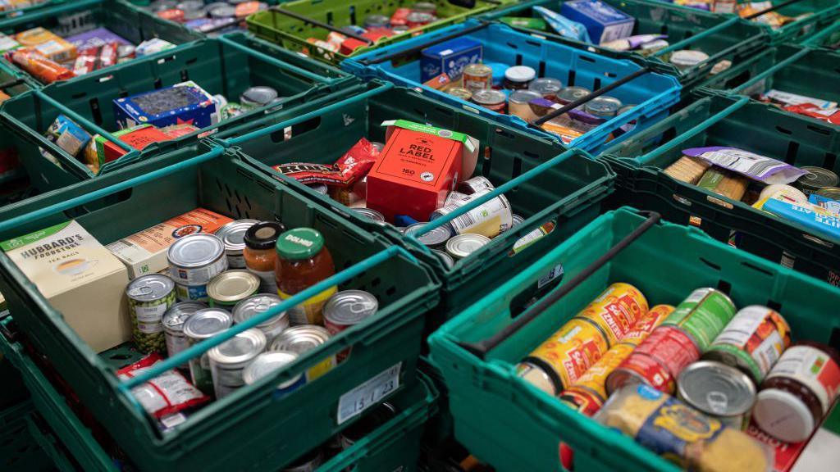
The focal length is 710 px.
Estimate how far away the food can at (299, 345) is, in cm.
183.2
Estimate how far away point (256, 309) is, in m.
1.928
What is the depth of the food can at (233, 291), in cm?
202.3
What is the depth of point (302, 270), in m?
1.963
